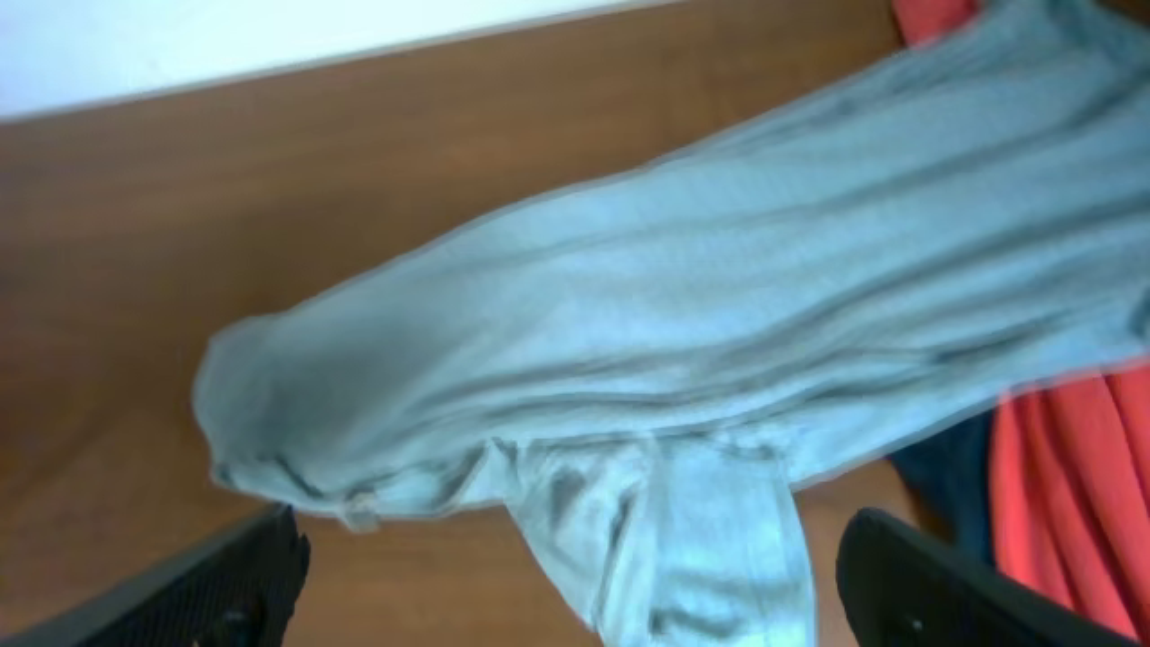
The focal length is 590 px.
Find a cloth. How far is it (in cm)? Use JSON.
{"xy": [732, 315], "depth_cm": 36.9}
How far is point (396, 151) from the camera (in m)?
0.47
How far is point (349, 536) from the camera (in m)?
0.35
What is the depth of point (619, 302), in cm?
38.3
